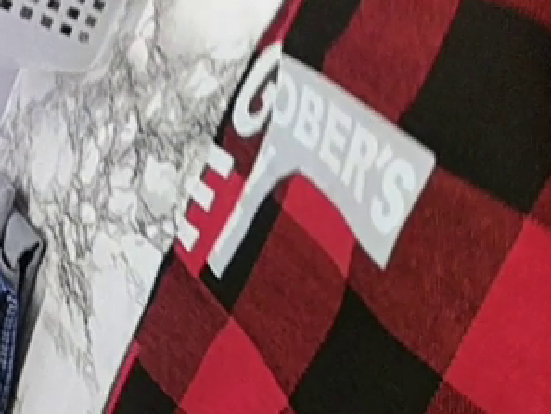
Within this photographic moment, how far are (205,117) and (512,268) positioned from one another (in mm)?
172

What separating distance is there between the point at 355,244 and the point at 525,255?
0.047 meters

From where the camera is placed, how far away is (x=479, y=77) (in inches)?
4.90

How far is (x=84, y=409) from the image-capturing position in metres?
0.279

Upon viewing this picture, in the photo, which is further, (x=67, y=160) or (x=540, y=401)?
(x=67, y=160)

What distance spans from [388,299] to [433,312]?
13 millimetres

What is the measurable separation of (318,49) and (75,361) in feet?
0.670

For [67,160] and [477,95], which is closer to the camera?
[477,95]

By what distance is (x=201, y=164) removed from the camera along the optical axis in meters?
0.253

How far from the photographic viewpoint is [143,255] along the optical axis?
0.270 meters

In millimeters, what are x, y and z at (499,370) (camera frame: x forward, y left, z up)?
(112, -42, -30)

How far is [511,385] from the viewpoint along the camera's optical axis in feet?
0.359

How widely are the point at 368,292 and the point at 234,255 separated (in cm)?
6.3

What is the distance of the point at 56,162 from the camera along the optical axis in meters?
0.398

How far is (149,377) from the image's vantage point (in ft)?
0.691

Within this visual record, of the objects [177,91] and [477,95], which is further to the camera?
[177,91]

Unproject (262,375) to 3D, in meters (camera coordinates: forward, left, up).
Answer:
(0.170, 0.004, -0.046)

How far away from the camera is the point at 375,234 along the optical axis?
5.59 inches

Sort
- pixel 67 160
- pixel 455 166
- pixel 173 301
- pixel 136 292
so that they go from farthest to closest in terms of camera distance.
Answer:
pixel 67 160 > pixel 136 292 > pixel 173 301 > pixel 455 166

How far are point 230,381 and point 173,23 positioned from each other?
0.657ft

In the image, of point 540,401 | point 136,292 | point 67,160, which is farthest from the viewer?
point 67,160

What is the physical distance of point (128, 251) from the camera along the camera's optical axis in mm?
282

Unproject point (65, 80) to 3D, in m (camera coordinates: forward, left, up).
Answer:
(0.437, 0.150, 0.091)
